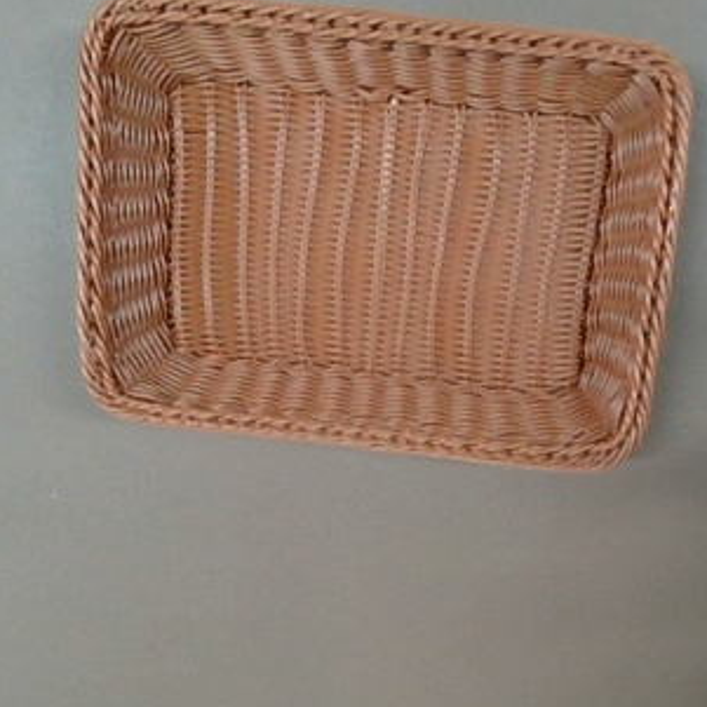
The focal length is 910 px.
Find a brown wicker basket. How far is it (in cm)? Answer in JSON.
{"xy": [374, 231], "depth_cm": 57.8}
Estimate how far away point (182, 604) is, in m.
0.65
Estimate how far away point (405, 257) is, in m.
0.58
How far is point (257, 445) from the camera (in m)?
0.62
